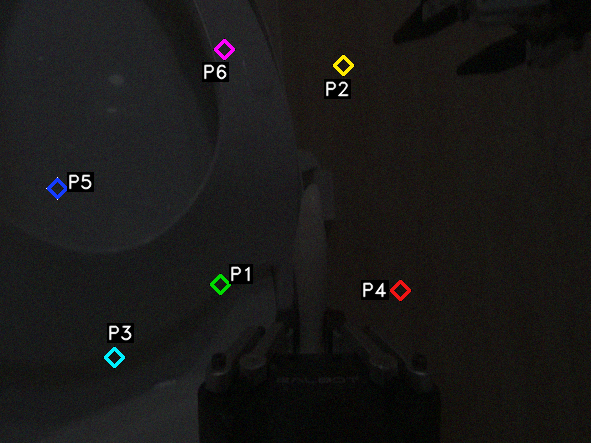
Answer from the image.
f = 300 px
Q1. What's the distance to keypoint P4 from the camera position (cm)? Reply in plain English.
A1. The camera is 60.1 centimeters from keypoint P4.

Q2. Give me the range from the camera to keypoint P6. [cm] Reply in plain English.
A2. Maybe 31.1 centimeters.

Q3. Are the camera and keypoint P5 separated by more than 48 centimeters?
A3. no

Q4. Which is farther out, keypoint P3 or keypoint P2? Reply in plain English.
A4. Keypoint P2 is the more distant one.

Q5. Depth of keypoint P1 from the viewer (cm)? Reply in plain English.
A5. Estimated at 27.3 centimeters.

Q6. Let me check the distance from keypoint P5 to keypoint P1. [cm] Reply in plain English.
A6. About 15.8 centimeters apart.

